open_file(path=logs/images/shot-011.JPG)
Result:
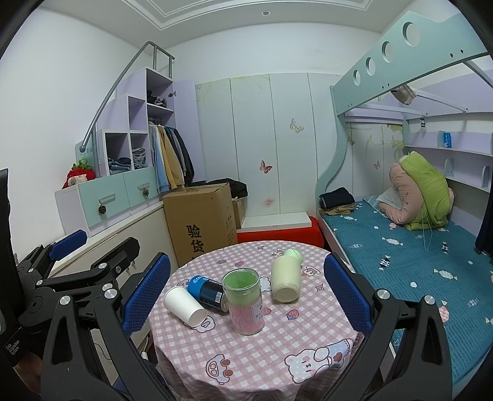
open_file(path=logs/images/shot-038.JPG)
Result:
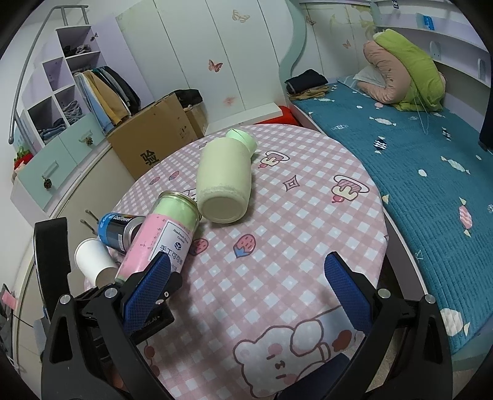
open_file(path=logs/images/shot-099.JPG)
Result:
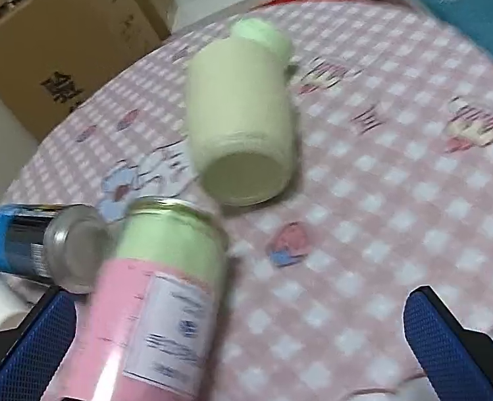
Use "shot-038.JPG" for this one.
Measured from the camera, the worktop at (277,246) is 0.20 m away.
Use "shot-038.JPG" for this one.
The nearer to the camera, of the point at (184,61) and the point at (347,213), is the point at (347,213).
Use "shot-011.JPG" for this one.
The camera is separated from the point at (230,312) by 0.31 m.
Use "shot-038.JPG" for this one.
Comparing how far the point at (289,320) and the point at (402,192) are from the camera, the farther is the point at (402,192).
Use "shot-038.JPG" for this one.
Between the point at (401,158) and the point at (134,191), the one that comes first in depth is the point at (134,191).
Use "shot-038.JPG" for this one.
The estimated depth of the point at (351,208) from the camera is 0.20 m.
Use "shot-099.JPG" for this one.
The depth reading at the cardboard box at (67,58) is 1.02 m.
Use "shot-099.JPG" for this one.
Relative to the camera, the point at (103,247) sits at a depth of 0.28 m.
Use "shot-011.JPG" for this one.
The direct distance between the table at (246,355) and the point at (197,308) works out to 0.14 m.
